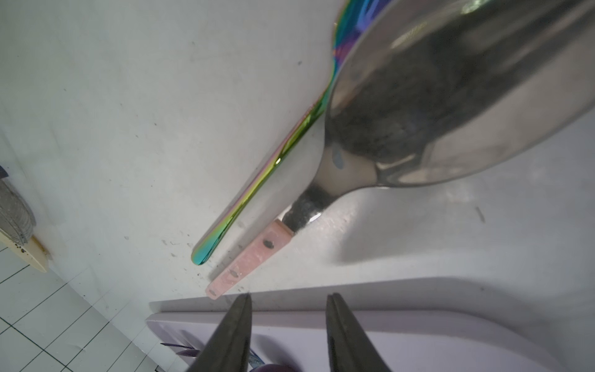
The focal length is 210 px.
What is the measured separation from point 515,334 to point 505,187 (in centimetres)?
6.1

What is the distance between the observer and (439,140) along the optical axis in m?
0.06

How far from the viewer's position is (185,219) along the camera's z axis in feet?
0.46

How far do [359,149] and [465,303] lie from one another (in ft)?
0.25

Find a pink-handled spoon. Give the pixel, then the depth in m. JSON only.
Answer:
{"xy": [418, 112], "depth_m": 0.059}

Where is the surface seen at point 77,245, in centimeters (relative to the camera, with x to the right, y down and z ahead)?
(-29.2, 7.6, 28.3)

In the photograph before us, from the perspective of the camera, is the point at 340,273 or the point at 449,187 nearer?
the point at 449,187

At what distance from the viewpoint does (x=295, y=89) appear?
72 mm

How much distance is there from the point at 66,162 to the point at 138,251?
0.304 ft

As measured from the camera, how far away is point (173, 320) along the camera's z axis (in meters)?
0.24

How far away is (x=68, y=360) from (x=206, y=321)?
2.264ft

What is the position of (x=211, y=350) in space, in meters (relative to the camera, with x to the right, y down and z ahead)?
(-0.024, 0.046, 0.063)

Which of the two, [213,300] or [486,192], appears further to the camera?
[213,300]

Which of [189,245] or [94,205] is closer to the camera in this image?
[189,245]

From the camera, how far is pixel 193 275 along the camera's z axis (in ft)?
0.59

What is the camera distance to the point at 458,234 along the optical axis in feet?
0.24

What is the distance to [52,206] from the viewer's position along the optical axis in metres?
0.24

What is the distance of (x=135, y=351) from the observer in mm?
637
